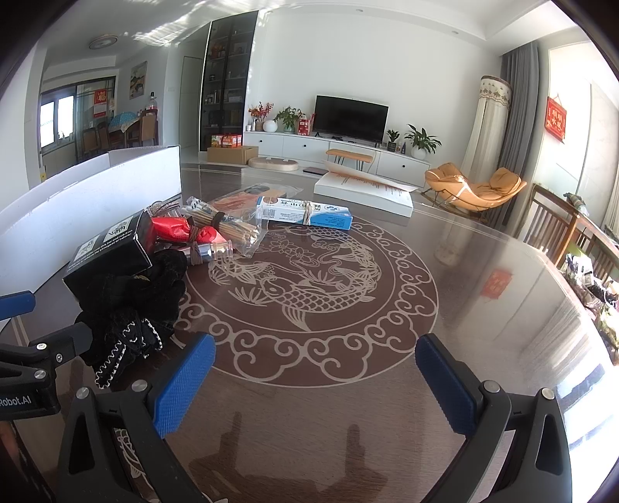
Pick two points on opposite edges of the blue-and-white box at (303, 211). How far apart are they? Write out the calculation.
Actual span ≈ 13.8 cm
Edges: (256, 206), (352, 218)
Span in pixels = √((352 - 256)² + (218 - 206)²) = 97 px
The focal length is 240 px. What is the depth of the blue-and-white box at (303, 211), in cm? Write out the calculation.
Depth = focal length × actual span / span in pixels = 240 × 13.8 / 97 = 34.1 cm
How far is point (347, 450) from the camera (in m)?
0.114
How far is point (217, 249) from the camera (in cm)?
24.0
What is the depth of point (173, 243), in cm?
23.4
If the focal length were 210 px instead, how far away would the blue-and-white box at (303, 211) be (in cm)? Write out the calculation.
Depth = focal length × actual span / span in pixels = 210 × 13.8 / 97 = 29.9 cm
